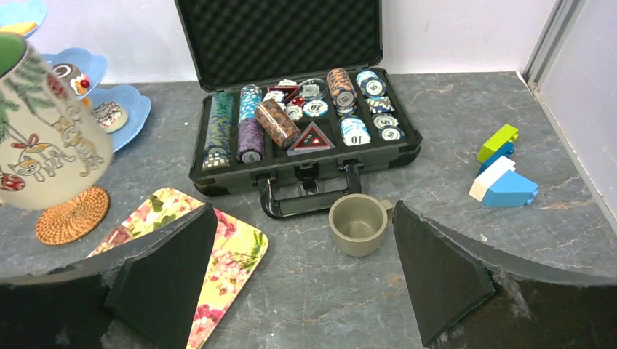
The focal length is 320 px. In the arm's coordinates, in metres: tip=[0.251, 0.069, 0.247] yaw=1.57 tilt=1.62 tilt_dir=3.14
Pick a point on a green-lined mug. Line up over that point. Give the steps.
Green-lined mug: at (57, 147)
Where the gripper would land: (332, 344)
Offset right in the picture ~ -0.201 m
Offset up in the picture ~ 0.093 m
Picture right, in the arm's axes = (cos(yaw), sin(yaw)) = (cos(1.57), sin(1.57)) = (0.001, 1.000)
Picture up, in the arm's axes = (-sin(yaw), cos(yaw)) = (-1.000, 0.001)
Move = offset right * picture right + offset up * picture up = -0.201 * (0.001, 1.000) + 0.093 * (-1.000, 0.001) = (-0.093, -0.201) m
Target = tip + move = (0.251, 0.069) + (-0.093, -0.201) = (0.158, -0.132) m
Distance to move = sqrt((-0.093)**2 + (-0.201)**2) = 0.221 m
Lined up before the move (within 0.02 m)? 0.221 >= 0.02, so no
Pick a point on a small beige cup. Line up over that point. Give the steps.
Small beige cup: at (361, 214)
Where the gripper would land: (332, 344)
Offset right in the picture ~ 0.044 m
Offset up in the picture ~ 0.143 m
Picture right, in the arm's axes = (cos(yaw), sin(yaw)) = (cos(1.57), sin(1.57)) = (0.001, 1.000)
Picture up, in the arm's axes = (-sin(yaw), cos(yaw)) = (-1.000, 0.001)
Move = offset right * picture right + offset up * picture up = 0.044 * (0.001, 1.000) + 0.143 * (-1.000, 0.001) = (-0.143, 0.044) m
Target = tip + move = (0.251, 0.069) + (-0.143, 0.044) = (0.108, 0.113) m
Distance to move = sqrt((-0.143)**2 + 0.044**2) = 0.150 m
Lined up before the move (within 0.02 m)? 0.150 >= 0.02, so no
